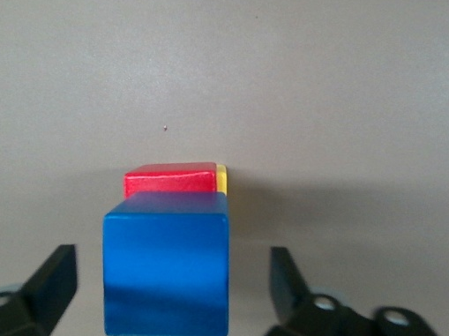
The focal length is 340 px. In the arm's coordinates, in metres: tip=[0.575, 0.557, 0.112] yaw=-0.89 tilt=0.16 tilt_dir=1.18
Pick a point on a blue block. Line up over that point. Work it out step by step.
Blue block: pixel (167, 264)
Spot straight below the gripper: (177, 256)
Gap right in the picture ≈ -0.001 m
Gap up in the picture ≈ 0.007 m (measured parallel to the ground, though from here the point appears below the landing spot)
Picture right, in the arm's axes = (cos(yaw), sin(yaw)) = (cos(-0.89), sin(-0.89)) = (0.629, -0.777)
Picture up, in the arm's axes = (-sin(yaw), cos(yaw)) = (0.777, 0.629)
Move = gap right × picture right + gap up × picture up = -0.001 × (0.629, -0.777) + 0.007 × (0.777, 0.629) = (0.005, 0.005) m
Target = tip + move = (0.575, 0.557) + (0.005, 0.005) = (0.580, 0.562) m
Length of the move = √(0.005² + 0.005²) = 0.007 m
Lined up before the move (within 0.02 m)? 0.007 < 0.02, so yes
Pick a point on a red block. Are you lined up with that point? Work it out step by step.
Red block: pixel (168, 181)
Spot straight below the gripper: (177, 256)
Gap right in the picture ≈ -0.007 m
Gap up in the picture ≈ 0.034 m
Picture right, in the arm's axes = (cos(yaw), sin(yaw)) = (cos(-0.89), sin(-0.89)) = (0.629, -0.777)
Picture up, in the arm's axes = (-sin(yaw), cos(yaw)) = (0.777, 0.629)
Move = gap right × picture right + gap up × picture up = -0.007 × (0.629, -0.777) + 0.034 × (0.777, 0.629) = (0.022, 0.027) m
Target = tip + move = (0.575, 0.557) + (0.022, 0.027) = (0.597, 0.584) m
Length of the move = √(0.022² + 0.027²) = 0.035 m
Lined up (within 0.02 m)? 0.035 ≥ 0.02, so no
